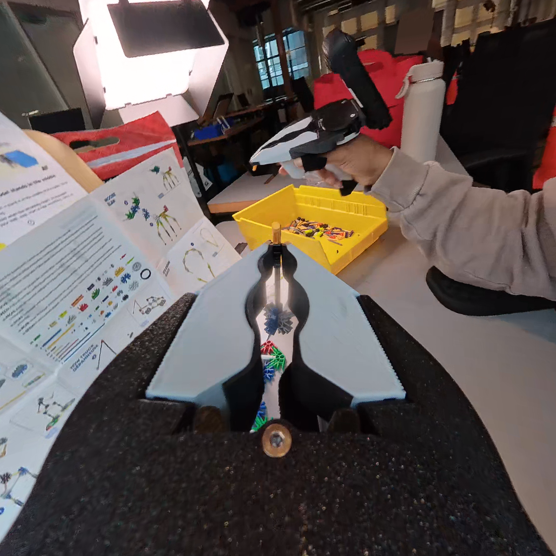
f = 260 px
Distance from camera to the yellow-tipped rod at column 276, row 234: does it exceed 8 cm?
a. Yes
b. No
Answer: a. Yes
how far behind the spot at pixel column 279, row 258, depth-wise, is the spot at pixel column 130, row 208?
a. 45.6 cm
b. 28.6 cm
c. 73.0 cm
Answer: b. 28.6 cm
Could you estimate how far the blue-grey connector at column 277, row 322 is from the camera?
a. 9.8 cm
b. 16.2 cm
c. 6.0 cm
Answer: b. 16.2 cm
